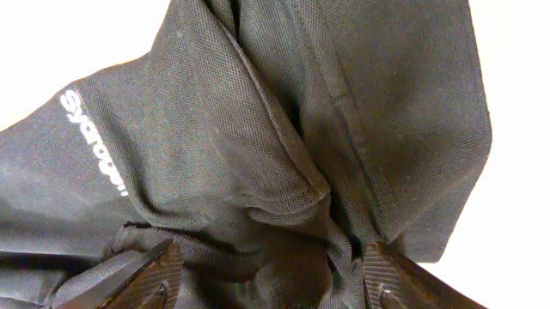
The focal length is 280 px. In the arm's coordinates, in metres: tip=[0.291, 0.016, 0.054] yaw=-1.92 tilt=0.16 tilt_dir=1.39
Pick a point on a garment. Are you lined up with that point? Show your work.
Garment: at (279, 144)
Spot straight below the gripper: (281, 210)
Gap right in the picture ≈ -0.003 m
Gap up in the picture ≈ 0.028 m
Picture right, in the arm's axes = (cos(yaw), sin(yaw)) = (cos(-1.92), sin(-1.92)) = (-0.342, -0.940)
Picture up, in the arm's axes = (-sin(yaw), cos(yaw)) = (0.940, -0.342)
Move = gap right × picture right + gap up × picture up = -0.003 × (-0.342, -0.940) + 0.028 × (0.940, -0.342) = (0.027, -0.007) m
Goal = tip + move = (0.291, 0.016) + (0.027, -0.007) = (0.318, 0.009) m
Length of the move = √(0.027² + (-0.007)²) = 0.028 m
Lined up (within 0.02 m)? 0.028 ≥ 0.02, so no
